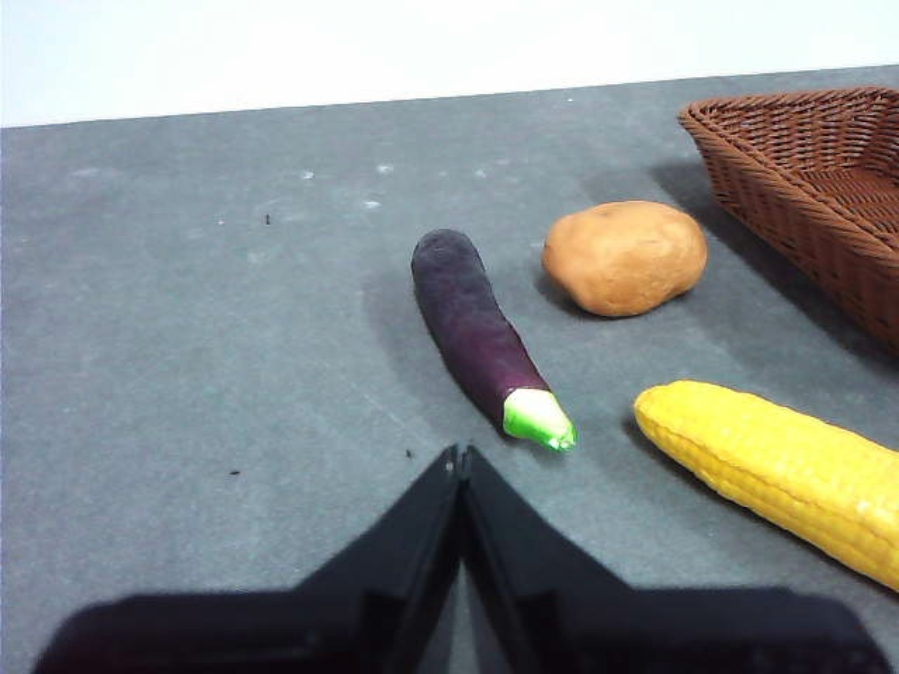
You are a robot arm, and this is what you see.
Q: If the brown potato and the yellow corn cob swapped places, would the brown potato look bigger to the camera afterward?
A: Yes.
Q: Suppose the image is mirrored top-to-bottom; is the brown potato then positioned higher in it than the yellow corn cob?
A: No.
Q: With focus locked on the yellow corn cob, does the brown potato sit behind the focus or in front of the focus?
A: Behind the focus.
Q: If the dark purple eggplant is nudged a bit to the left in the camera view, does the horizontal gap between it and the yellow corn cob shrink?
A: No.
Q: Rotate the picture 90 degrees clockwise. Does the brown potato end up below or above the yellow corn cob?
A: Above.
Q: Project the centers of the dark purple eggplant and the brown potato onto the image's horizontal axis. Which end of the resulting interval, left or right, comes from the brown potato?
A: Right.
